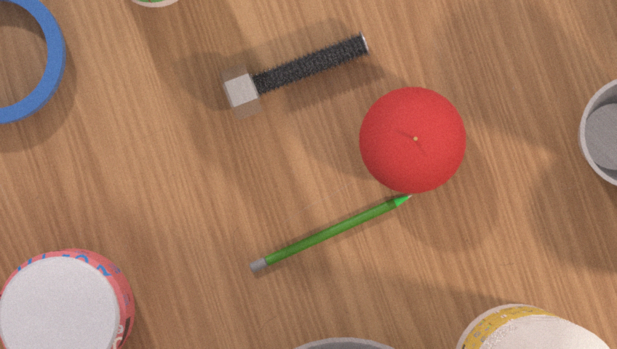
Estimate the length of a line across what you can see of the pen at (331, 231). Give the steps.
True size ≈ 12.2 cm
Edge pixels: (250, 268), (412, 195)
Size in the image = √((412 - 250)² + (268 - 195)²) = 178 px
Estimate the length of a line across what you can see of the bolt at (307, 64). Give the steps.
True size ≈ 10.2 cm
Edge pixels: (227, 96), (366, 42)
Size in the image = √((366 - 227)² + (96 - 42)²) = 149 px
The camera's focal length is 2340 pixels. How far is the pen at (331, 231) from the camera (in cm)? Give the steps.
Distance = focal length × true size / size in the image = 2340 × 12.2 / 178 = 160.4 cm
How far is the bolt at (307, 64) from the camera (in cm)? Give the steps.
Distance = focal length × true size / size in the image = 2340 × 10.2 / 149 = 160.2 cm
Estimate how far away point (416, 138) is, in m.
1.546
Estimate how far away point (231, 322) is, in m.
1.621
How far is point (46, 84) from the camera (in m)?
1.598
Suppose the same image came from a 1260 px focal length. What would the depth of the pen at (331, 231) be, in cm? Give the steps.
Distance = focal length × true size / size in the image = 1260 × 12.2 / 178 = 86.4 cm
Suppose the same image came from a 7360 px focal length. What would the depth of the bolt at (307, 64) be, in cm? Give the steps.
Distance = focal length × true size / size in the image = 7360 × 10.2 / 149 = 503.8 cm
